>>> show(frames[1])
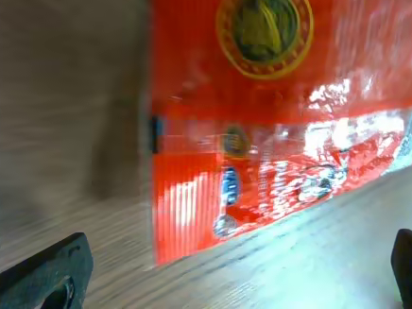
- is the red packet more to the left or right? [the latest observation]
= right
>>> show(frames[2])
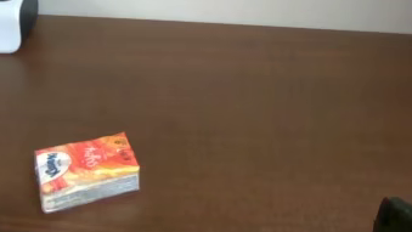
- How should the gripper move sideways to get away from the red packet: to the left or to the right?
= right
